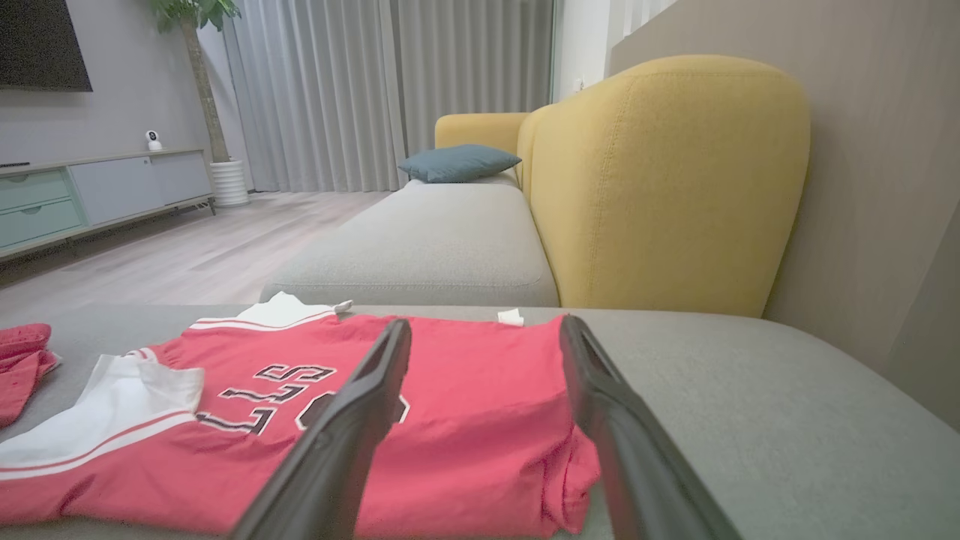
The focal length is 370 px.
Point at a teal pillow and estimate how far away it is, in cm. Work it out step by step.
Pixel: (468, 162)
Edge pixels: (405, 172), (515, 155)
Span in pixels = sqrt((515 - 405)^2 + (172 - 155)^2) = 111 px
Real span ≈ 54.0 cm
Distance = focal length * real span / span in pixels = 370 * 54.0 / 111 = 180.0 cm
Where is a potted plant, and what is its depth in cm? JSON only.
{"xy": [195, 19], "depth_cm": 265.8}
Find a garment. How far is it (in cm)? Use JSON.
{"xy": [484, 471], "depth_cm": 21.0}
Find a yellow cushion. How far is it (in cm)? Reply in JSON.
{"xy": [671, 151], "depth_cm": 47.5}
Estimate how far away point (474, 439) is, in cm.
22.2
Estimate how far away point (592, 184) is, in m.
0.531
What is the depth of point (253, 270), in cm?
167.3
